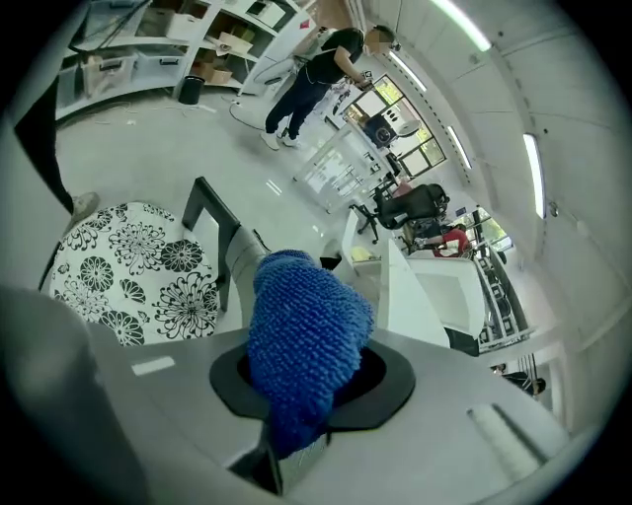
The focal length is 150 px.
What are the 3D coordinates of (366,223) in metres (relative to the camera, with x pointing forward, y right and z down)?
(1.964, 0.694, -0.339)

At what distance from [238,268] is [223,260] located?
96mm

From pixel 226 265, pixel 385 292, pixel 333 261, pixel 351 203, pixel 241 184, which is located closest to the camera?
pixel 385 292

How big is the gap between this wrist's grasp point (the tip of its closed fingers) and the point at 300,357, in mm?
52

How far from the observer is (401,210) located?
1.576 metres

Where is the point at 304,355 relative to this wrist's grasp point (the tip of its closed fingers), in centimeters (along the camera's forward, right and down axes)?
(-5.1, 0.2, -0.7)

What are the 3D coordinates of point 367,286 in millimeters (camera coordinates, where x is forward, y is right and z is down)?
(482, 176, 131)

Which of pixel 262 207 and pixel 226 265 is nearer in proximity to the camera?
pixel 226 265

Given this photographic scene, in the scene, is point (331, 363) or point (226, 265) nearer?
point (331, 363)

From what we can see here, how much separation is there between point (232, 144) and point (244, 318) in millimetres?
1492

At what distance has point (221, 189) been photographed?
0.901m

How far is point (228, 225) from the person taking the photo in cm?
21.6

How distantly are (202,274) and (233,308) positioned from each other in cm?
48.4

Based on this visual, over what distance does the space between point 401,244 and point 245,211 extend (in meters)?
3.322

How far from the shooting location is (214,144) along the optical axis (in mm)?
953

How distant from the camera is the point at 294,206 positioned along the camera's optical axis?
52.10 inches

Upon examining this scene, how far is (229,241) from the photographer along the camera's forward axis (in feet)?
0.776

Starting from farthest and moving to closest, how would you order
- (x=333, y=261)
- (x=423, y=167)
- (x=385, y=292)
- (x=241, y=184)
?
(x=423, y=167) > (x=241, y=184) > (x=333, y=261) > (x=385, y=292)

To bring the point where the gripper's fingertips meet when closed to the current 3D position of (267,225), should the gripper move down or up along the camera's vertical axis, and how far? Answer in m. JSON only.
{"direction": "up", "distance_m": 0.221}

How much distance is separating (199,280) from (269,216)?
885 millimetres

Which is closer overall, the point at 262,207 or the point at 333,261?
the point at 333,261

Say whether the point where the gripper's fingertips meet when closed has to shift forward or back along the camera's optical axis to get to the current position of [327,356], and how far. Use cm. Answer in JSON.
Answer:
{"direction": "back", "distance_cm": 5.2}

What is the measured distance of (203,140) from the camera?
88.7 centimetres

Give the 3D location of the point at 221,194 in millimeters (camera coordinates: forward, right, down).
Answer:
(890, -646, -366)

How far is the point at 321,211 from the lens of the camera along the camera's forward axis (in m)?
1.558

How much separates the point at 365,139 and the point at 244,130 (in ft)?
4.033

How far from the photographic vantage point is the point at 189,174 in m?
0.758
